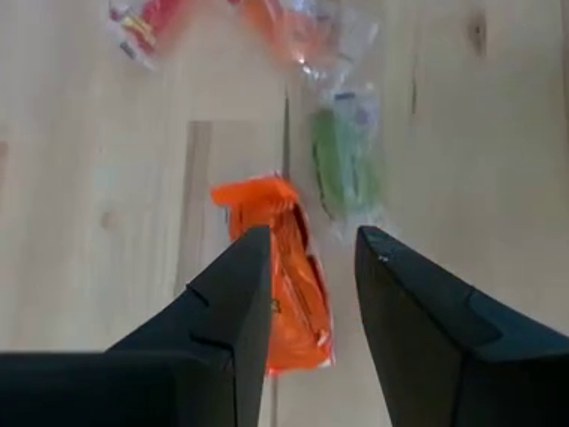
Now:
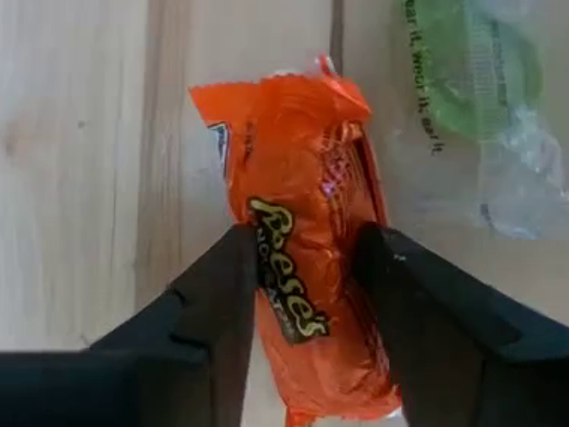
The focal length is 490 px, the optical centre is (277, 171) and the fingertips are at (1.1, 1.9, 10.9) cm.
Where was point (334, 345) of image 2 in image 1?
[288, 318]
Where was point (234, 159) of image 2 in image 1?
[233, 222]
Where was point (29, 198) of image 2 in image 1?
[114, 251]
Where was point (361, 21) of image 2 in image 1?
[293, 155]
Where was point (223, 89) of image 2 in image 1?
[227, 186]
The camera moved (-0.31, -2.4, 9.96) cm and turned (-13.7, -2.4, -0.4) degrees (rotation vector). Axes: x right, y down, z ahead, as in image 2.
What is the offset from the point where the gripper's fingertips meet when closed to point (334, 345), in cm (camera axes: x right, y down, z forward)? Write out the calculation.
Same point in image 1: (288, 318)
Lens distortion: small
Corrected for the turn = (288, 318) rotated by (13.7, 2.4, 0.4) degrees = (307, 197)
Parallax in y = 197 - 345 = -148 px
Pixels from centre = 197 - 171 = 26 px
Depth = (focal length × move down - pixels from centre × move ahead) / parallax = (490 × (-2.4) - 26 × 9.96) / (-148) = (-1176 - 258.96) / (-148) = -1434.96 / (-148) = 9.7 cm
Right of the camera = (x - centre x) × depth / focal length = (334 - 277) × 9.7 / 490 = 1.1 cm
Down from the camera = (y - centre y) × depth / focal length = (345 - 171) × 9.7 / 490 = 3.4 cm
Offset = (right, down, depth) - fingertips = (1.1, 3.4, 9.7) - (1.1, 1.9, 10.9) = (0.0, 1.5, -1.2) cm
Between the fingers? maybe
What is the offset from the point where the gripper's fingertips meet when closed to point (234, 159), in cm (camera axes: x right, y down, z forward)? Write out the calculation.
Same point in image 1: (233, 222)
Lens distortion: small
Corrected for the turn = (233, 222) rotated by (13.7, 2.4, 0.4) degrees = (254, 104)
Parallax in y = 104 - 159 = -55 px
Pixels from centre = 104 - 171 = -67 px
Depth = (focal length × move down - pixels from centre × move ahead) / parallax = (490 × (-2.4) - (-67) × 9.96) / (-55) = (-1176 - (-667.32)) / (-55) = -508.68 / (-55) = 9.2 cm
Right of the camera = (x - centre x) × depth / focal length = (234 - 277) × 9.2 / 490 = -0.8 cm
Down from the camera = (y - centre y) × depth / focal length = (159 - 171) × 9.2 / 490 = -0.2 cm
Offset = (right, down, depth) - fingertips = (-0.8, -0.2, 9.2) - (1.1, 1.9, 10.9) = (-1.9, -2.1, -1.7) cm
Between the fingers? no
